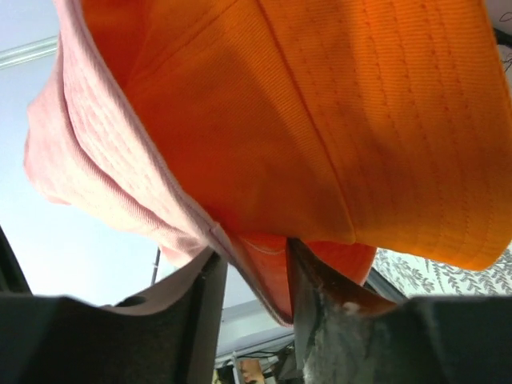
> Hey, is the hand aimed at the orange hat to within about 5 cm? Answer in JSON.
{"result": false}
